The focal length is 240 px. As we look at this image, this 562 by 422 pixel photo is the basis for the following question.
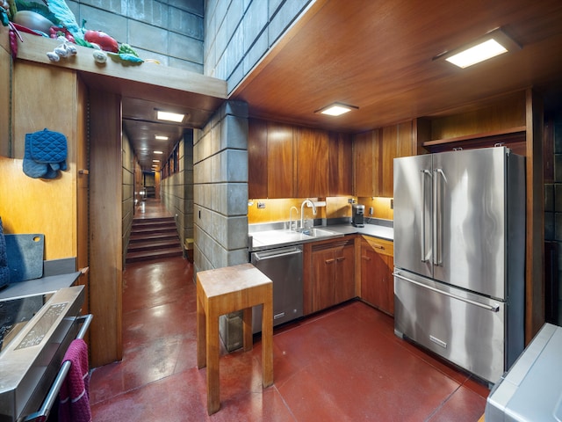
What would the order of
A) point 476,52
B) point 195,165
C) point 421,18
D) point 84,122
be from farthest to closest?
point 195,165
point 84,122
point 476,52
point 421,18

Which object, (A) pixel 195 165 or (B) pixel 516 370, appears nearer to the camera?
(B) pixel 516 370

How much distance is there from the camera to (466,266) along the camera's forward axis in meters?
1.94

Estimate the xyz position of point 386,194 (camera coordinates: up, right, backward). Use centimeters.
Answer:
(21, 140, -314)

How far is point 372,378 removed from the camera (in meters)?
1.93

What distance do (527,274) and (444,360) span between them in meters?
1.00

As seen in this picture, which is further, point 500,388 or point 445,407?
point 445,407

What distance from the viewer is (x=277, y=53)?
56.3 inches

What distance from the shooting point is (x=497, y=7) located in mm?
1096

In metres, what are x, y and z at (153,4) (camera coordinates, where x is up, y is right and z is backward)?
(2.87, -1.78, -3.32)

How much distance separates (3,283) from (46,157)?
789 mm

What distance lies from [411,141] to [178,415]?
338cm

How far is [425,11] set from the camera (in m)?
1.11

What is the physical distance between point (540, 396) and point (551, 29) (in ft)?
5.64

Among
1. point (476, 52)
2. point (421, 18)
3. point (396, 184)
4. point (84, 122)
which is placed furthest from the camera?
point (396, 184)

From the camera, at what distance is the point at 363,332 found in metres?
2.54

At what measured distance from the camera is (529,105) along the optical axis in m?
1.92

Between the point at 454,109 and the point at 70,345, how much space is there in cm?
349

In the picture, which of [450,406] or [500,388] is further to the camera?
[450,406]

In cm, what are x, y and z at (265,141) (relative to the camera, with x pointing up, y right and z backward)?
(82, -18, -279)

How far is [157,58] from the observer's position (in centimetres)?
343

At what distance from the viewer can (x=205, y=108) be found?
2.46 m

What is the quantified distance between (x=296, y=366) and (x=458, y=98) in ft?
9.21
